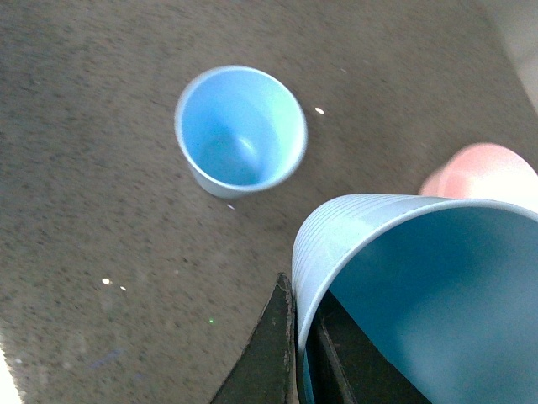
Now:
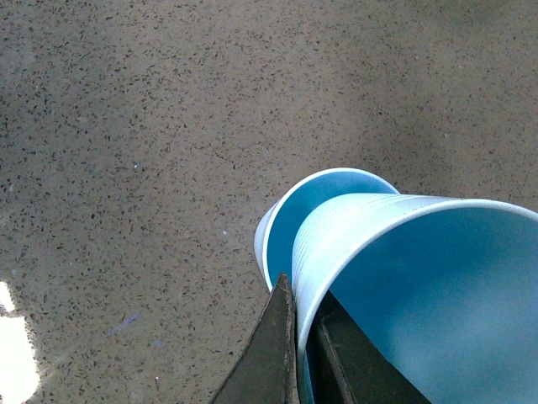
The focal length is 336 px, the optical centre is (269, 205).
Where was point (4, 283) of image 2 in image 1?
out of view
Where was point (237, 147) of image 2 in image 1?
[169, 95]
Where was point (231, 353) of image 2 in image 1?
[186, 261]
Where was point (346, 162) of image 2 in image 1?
hidden
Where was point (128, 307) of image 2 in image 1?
[91, 230]
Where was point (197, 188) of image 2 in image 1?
[140, 129]
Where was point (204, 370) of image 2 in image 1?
[164, 278]
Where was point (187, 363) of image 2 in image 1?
[148, 272]
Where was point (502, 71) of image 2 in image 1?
[386, 19]
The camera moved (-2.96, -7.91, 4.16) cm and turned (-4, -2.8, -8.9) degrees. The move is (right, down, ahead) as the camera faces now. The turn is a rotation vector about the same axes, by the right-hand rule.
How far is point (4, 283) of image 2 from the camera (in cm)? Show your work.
Same point in image 1: out of view, so can't triangulate
Depth by eye ~ 18.7 cm
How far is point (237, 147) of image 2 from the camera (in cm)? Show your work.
Same point in image 1: (169, 95)
Lens distortion: small
Without the rotation = (169, 95) rotated by (4, 2.8, 8.9) degrees = (204, 57)
Parallax in y = 57 - 147 = -90 px
Pixels from centre = 57 - 205 = -148 px
Depth = (focal length * move down - pixels from centre * move ahead) / parallax = (336 * (-7.91) - (-148) * 4.16) / (-90) = (-2657.76 - (-615.68)) / (-90) = -2042.08 / (-90) = 22.7 cm
